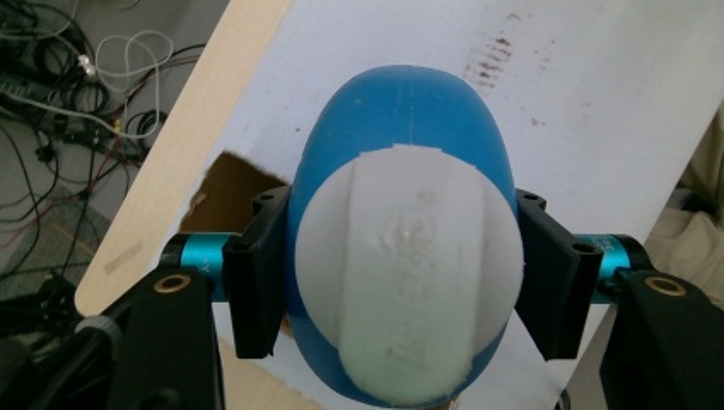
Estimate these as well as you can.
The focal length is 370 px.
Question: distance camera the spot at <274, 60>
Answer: 48.2 centimeters from the camera.

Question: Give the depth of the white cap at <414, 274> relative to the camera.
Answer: Close to 5.8 centimeters.

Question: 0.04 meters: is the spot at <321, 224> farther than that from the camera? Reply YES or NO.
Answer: YES

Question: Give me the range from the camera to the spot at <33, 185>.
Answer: The spot at <33, 185> sits about 137.1 centimeters away.

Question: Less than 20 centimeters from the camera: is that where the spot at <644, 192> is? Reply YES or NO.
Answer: NO

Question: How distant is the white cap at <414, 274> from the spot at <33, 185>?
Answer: Somewhere around 180.2 centimeters.

